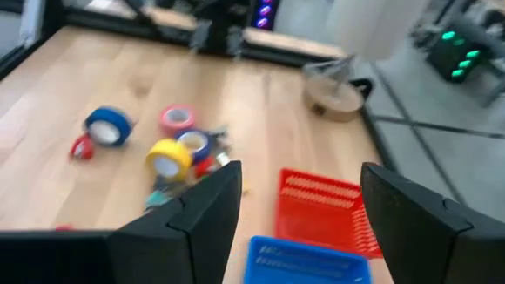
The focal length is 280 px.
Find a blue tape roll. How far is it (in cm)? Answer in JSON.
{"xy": [107, 123], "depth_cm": 41.1}
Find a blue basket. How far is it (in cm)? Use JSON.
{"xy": [285, 261], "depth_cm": 36.7}
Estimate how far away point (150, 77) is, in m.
0.59
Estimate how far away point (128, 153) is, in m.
0.44
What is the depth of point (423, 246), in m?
0.07
